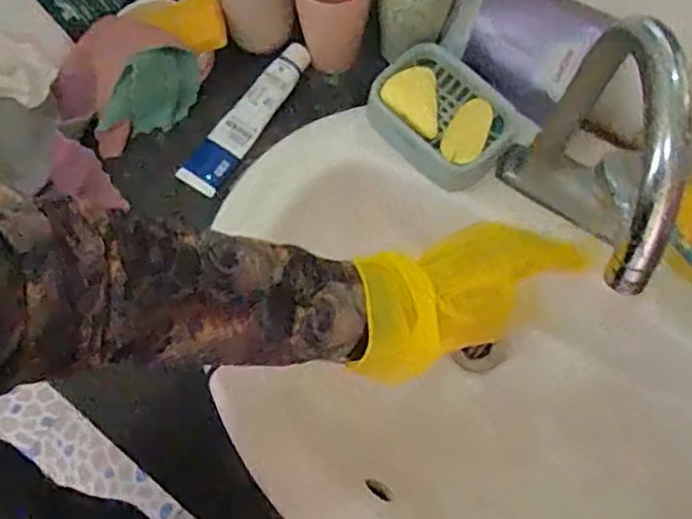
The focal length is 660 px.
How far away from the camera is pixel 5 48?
0.568 m

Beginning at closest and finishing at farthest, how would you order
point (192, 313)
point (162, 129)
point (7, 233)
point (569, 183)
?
1. point (7, 233)
2. point (192, 313)
3. point (569, 183)
4. point (162, 129)

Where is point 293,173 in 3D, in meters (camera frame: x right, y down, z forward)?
(-0.048, -0.078, 0.600)

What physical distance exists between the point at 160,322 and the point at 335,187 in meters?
0.281

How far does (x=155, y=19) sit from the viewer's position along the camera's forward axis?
2.040 feet

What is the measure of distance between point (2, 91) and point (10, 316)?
1.190 ft

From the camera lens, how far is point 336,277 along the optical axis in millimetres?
412

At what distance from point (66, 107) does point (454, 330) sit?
404 millimetres

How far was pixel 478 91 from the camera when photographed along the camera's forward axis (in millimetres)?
602

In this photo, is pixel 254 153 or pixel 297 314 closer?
pixel 297 314

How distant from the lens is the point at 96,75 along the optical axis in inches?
23.45

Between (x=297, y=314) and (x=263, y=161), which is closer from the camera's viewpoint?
(x=297, y=314)

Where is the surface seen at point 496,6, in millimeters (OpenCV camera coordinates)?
(133, -224, 594)

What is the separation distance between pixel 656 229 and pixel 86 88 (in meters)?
0.486

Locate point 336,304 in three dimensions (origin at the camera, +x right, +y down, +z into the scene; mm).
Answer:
(-6, 27, 403)

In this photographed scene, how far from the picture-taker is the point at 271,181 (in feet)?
1.965

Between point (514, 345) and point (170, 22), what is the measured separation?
454 millimetres

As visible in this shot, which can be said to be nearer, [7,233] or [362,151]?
[7,233]

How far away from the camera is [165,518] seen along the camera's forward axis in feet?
3.751

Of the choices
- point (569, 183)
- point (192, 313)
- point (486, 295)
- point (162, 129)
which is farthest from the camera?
point (162, 129)

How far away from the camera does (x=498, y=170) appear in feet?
1.993

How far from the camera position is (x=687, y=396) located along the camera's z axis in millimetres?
571

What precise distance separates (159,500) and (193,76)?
2.792ft
